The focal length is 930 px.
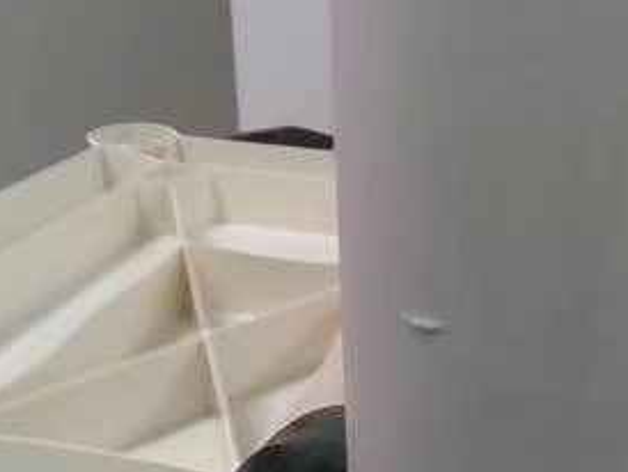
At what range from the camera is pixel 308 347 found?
414 millimetres

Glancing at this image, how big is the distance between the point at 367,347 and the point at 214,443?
315 millimetres

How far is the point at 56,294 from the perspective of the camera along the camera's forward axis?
1.614 feet

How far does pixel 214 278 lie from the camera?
1.558 ft

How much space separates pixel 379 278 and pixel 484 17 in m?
0.02

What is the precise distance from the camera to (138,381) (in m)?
0.37

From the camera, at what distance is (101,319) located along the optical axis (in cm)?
42.7

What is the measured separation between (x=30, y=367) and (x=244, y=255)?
12.9 centimetres

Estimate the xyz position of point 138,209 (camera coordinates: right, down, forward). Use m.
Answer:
(-0.102, -0.014, 0.581)

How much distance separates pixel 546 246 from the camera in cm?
5.3

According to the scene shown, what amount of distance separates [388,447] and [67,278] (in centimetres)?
46.7

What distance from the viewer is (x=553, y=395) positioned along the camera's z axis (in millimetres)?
54

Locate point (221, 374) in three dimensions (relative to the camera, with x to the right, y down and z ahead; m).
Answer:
(-0.037, 0.058, 0.389)

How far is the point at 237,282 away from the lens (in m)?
0.47
